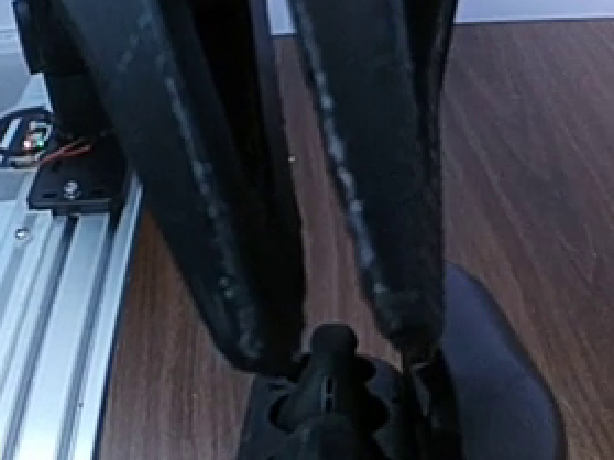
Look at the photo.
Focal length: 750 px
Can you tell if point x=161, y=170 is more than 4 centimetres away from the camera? yes
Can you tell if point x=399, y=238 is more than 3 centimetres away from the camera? yes
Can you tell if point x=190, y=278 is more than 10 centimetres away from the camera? no
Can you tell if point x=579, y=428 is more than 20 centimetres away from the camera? yes
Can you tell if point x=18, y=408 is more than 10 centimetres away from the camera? yes
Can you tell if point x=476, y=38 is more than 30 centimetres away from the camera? yes
